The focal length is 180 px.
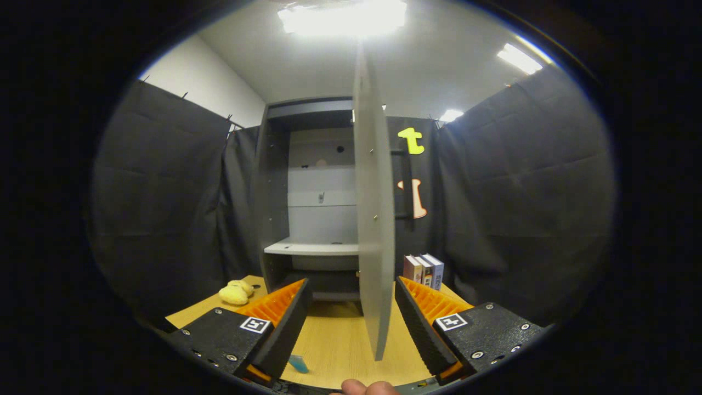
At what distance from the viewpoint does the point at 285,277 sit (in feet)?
2.180

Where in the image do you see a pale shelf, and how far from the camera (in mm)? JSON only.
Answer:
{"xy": [310, 248], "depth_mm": 560}

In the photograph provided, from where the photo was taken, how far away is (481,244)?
85.2 cm

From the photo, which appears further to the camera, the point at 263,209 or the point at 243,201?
the point at 243,201

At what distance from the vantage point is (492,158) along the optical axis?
2.555 ft

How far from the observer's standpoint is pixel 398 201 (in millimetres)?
1156

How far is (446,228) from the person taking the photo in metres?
1.116

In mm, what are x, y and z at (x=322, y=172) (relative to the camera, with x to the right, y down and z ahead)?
(-153, -171, 810)

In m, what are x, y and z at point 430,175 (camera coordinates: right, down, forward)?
(0.534, -0.240, 1.189)

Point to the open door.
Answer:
(375, 220)

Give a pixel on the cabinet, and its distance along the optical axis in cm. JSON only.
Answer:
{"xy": [274, 186], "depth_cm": 65.6}

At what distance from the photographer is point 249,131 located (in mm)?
1158

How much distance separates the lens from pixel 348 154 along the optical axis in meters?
0.820

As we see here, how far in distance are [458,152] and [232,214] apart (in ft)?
5.279

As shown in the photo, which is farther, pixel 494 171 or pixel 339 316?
pixel 494 171

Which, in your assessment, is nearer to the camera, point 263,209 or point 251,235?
point 263,209

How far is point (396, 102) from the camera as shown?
219.6 cm

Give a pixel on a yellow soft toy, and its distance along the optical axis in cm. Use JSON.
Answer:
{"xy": [236, 292], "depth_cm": 53.7}

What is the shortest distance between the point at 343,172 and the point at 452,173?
2.585ft

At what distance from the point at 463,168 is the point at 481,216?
379 mm

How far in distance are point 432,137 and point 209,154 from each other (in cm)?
169.1
